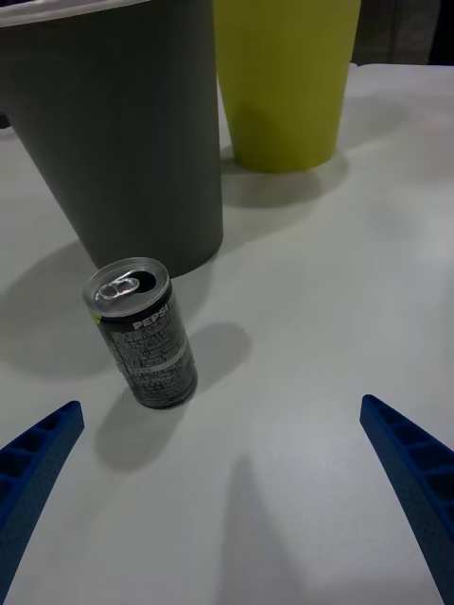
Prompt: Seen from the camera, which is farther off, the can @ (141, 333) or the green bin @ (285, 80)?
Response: My answer is the green bin.

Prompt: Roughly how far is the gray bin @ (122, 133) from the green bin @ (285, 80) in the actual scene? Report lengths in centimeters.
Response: I'd say 26.1 cm.

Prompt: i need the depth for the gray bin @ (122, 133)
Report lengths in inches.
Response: 10.6 in or so.

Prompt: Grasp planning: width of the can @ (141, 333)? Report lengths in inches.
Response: I'd say 1.9 in.

